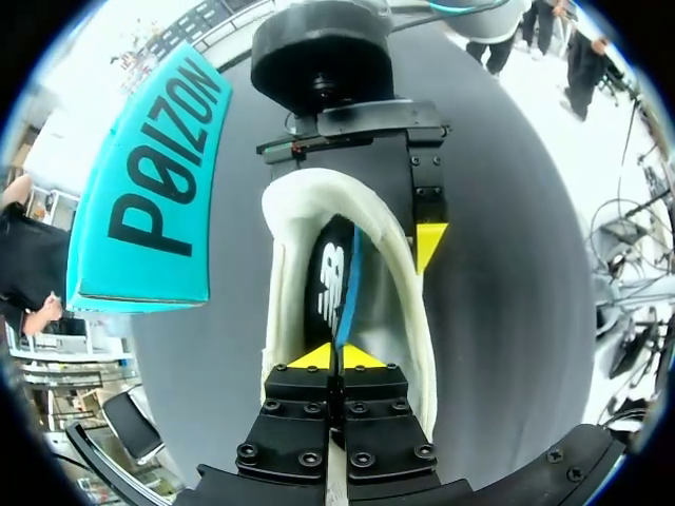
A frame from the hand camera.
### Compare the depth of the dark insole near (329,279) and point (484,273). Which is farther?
Point (484,273).

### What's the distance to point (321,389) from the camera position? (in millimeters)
73 millimeters.

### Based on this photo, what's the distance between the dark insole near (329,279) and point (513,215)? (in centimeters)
17.2 centimeters.

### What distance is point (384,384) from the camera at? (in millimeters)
74 millimeters.

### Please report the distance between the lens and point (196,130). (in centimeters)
21.9 centimeters.

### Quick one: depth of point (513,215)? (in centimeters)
15.2 centimeters.

